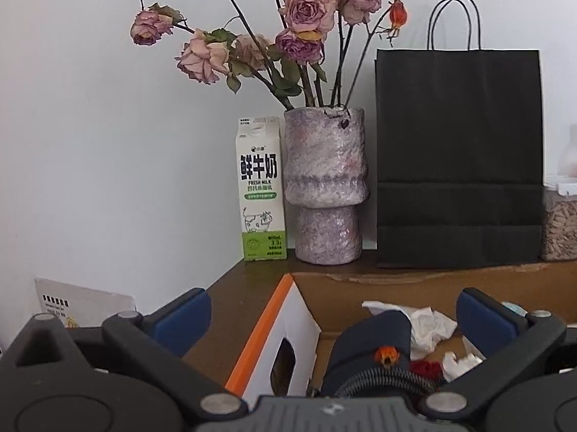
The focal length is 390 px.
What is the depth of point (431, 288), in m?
0.352
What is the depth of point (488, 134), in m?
0.528
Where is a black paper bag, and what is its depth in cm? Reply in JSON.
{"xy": [459, 117], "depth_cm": 53.7}
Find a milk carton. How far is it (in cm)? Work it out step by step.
Position in the image: (261, 222)
Endpoints: (256, 118), (264, 259)
Apparent size = √((264 − 256)² + (259 − 118)²) = 141 px
Real size ≈ 23.5 cm
Distance from the camera = focal length × real size ÷ apparent size = 390 × 23.5 ÷ 141 = 65.0 cm
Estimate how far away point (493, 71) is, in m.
0.517
